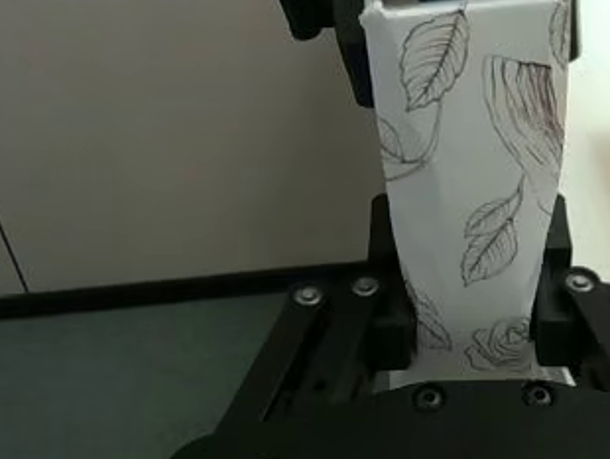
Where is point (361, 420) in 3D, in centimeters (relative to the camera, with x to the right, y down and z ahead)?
(0.9, 2.9, 12.4)

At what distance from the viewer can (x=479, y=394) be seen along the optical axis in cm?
12.3

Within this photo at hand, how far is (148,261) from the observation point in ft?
3.838

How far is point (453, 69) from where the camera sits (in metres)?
0.120

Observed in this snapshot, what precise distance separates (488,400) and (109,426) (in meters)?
1.020

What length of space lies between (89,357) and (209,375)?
18.3 cm

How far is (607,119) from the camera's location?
525 mm

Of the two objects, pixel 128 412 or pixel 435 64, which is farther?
pixel 128 412

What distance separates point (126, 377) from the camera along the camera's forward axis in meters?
1.129

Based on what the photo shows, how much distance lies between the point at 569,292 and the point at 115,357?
41.95 inches

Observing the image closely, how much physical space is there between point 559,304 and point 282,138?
2.899 ft

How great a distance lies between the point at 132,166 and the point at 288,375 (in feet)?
3.049

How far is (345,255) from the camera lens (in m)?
1.179

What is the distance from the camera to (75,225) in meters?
1.114

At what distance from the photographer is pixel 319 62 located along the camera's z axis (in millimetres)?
935

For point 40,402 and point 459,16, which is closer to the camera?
point 459,16

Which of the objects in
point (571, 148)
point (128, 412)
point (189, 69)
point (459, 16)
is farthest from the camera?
point (128, 412)

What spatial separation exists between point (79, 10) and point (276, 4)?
0.703ft

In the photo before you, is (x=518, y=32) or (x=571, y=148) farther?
(x=571, y=148)

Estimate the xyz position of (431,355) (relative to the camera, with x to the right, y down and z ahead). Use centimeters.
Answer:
(2.5, 2.5, 15.6)

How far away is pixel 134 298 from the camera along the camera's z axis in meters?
1.219

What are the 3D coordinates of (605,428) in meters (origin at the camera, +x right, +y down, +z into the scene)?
(0.045, 0.030, 0.114)

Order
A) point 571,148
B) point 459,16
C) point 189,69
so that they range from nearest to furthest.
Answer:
point 459,16
point 571,148
point 189,69
